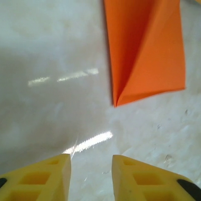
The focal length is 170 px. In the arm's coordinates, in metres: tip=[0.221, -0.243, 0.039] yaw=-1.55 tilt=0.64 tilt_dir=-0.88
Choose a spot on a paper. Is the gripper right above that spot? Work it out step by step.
Paper: at (143, 50)
Going straight down, the gripper lands at: (70, 145)
Error right in the image ≈ 0.068 m
Error up in the image ≈ 0.076 m
Image right, in the arm's axes = (cos(yaw), sin(yaw)) = (cos(-1.55), sin(-1.55)) = (0.021, -1.000)
Image up, in the arm's axes = (-sin(yaw), cos(yaw)) = (1.000, 0.021)
Move = error right × image right + error up × image up = 0.068 × (0.021, -1.000) + 0.076 × (1.000, 0.021) = (0.077, -0.066) m
Target = tip + move = (0.221, -0.243) + (0.077, -0.066) = (0.298, -0.309) m
Distance to move = √(0.077² + (-0.066)²) = 0.101 m
Lined up (within 0.02 m)? 0.101 ≥ 0.02, so no
